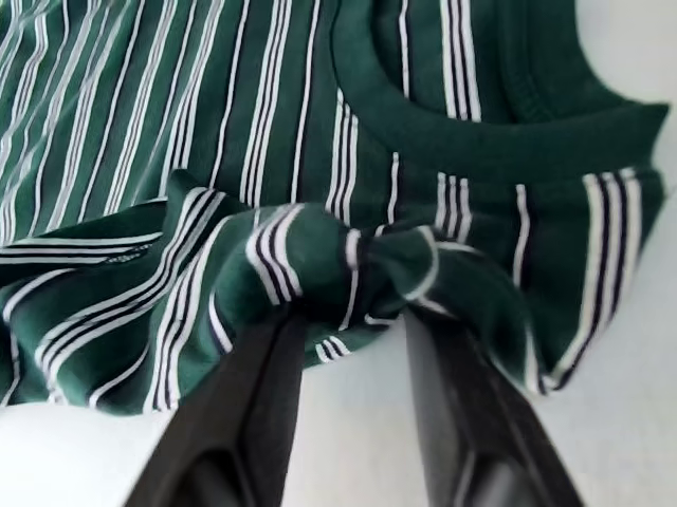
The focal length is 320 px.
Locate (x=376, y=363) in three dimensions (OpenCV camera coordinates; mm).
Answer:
(11, 33, 119)

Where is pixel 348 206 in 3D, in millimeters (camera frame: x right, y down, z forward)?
(1, -26, 121)

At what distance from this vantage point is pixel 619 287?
0.10 metres

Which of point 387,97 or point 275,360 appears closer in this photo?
point 275,360

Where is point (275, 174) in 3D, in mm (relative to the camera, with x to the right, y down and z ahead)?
(-30, -43, 138)

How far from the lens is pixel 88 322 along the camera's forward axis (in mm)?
121

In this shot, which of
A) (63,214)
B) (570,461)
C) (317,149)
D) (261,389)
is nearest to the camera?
(261,389)

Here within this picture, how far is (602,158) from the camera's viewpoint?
0.10m

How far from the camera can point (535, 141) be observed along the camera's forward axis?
0.10 m

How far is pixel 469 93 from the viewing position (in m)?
0.11

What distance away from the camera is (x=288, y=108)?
14.8 cm

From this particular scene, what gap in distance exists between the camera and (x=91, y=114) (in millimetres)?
200

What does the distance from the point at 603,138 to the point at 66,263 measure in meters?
0.20

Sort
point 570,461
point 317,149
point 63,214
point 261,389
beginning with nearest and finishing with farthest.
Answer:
1. point 261,389
2. point 570,461
3. point 317,149
4. point 63,214

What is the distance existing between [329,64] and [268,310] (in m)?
0.12

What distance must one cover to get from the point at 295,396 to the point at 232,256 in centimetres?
4.1

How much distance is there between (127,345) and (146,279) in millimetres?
27

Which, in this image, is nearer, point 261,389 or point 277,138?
point 261,389

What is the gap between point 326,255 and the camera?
0.261 feet

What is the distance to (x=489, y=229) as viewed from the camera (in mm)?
104

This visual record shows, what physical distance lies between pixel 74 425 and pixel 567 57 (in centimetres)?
25.3

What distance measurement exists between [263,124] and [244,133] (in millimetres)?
10
